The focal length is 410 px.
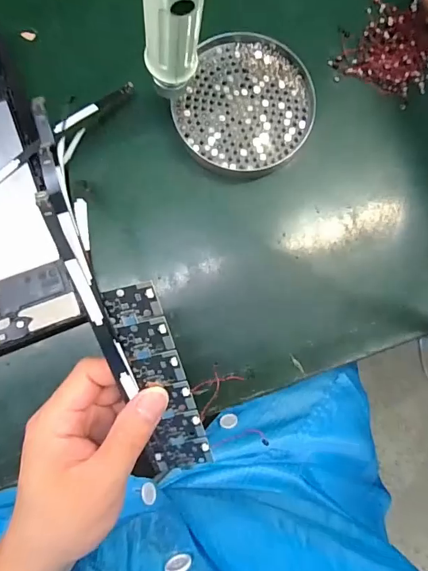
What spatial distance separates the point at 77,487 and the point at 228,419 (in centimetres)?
26.4

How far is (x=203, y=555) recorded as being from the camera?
321mm

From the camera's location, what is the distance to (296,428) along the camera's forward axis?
470 millimetres

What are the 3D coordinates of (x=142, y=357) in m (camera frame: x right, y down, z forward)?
(-0.040, 0.040, 0.233)

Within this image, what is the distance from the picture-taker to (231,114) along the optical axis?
326 millimetres

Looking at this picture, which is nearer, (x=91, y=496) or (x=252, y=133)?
(x=91, y=496)

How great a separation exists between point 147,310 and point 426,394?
1064mm

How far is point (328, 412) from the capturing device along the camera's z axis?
482 mm

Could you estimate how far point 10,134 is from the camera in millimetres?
308

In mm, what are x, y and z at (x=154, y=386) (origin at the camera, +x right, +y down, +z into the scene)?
(-33, 57, 240)

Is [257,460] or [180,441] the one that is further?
[257,460]

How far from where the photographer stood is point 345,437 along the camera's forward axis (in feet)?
1.564

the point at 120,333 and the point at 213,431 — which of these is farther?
the point at 213,431

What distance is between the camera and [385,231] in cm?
32.9

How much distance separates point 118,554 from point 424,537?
1008 millimetres

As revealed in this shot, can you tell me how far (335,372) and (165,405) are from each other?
0.327 meters

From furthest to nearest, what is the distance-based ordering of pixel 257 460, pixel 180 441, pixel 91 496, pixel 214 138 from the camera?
1. pixel 257 460
2. pixel 214 138
3. pixel 180 441
4. pixel 91 496

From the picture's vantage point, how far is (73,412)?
0.235m

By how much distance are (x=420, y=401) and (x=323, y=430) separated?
745 mm

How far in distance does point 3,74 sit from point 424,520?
4.121 feet

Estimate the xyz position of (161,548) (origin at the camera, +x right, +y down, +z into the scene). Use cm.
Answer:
(-4.0, 20.8, 33.8)

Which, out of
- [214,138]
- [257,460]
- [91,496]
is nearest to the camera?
[91,496]

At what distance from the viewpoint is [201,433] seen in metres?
0.261
